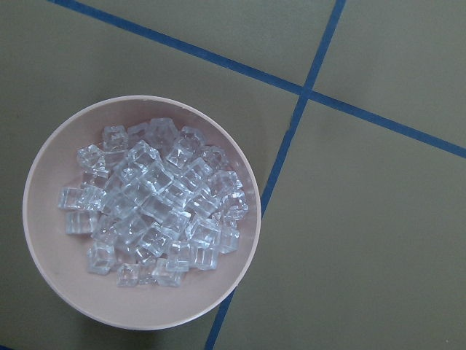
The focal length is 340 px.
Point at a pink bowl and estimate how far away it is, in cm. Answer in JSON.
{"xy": [148, 308], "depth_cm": 32.3}
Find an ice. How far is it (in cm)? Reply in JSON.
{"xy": [81, 222], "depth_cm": 33.2}
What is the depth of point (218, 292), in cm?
30.7
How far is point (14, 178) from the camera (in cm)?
38.0
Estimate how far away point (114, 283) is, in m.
0.338
